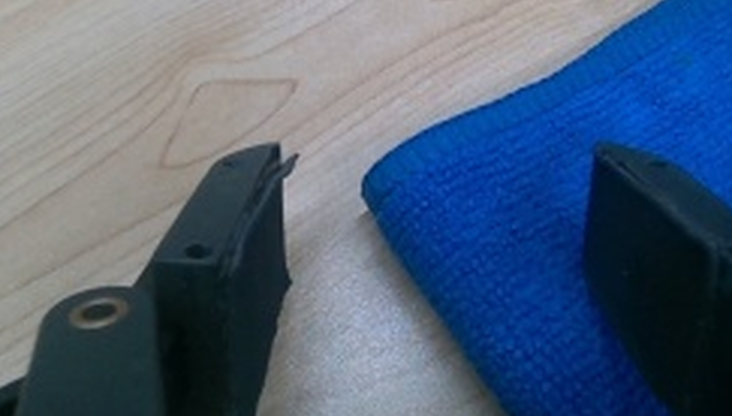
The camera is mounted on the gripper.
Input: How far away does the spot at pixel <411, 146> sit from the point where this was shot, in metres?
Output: Approx. 0.098 m.
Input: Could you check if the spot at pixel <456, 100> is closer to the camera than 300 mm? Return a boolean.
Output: True
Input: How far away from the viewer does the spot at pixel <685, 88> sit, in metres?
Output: Approx. 0.113 m.
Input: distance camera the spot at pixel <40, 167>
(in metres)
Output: Approx. 0.124 m.
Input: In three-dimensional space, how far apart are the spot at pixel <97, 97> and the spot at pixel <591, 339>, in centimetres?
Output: Approx. 10.2 cm.
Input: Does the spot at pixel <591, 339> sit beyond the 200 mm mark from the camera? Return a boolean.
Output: False
